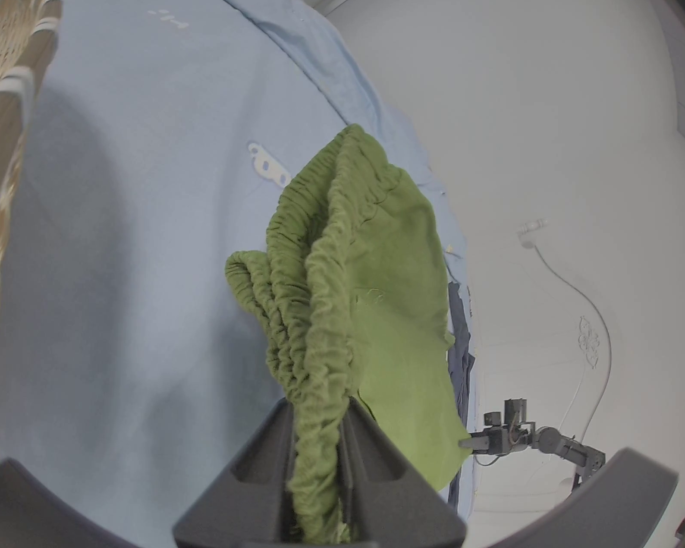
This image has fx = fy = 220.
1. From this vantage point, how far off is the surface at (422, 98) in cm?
111.4 centimeters
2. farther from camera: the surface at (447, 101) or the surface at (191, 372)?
the surface at (447, 101)
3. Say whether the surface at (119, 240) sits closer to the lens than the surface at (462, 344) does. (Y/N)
Y
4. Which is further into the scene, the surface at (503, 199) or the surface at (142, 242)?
the surface at (503, 199)
